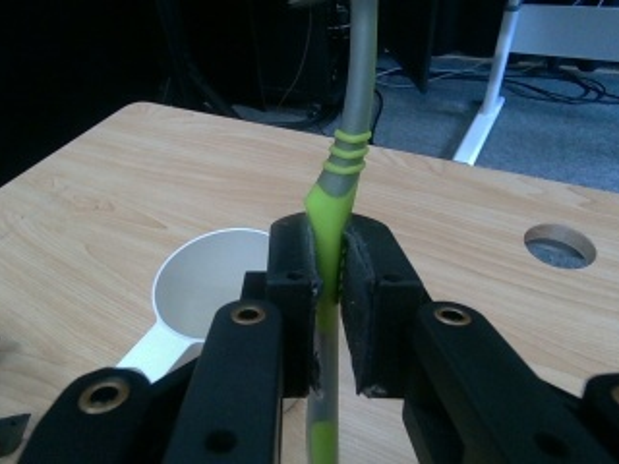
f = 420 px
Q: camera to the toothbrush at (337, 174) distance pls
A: 0.094 m
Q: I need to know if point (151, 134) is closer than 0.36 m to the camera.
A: no
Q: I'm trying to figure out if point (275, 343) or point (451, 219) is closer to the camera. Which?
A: point (275, 343)
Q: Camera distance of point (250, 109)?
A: 1.597 m
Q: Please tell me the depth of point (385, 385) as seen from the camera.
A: 0.083 m
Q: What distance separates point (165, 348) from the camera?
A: 0.183 m
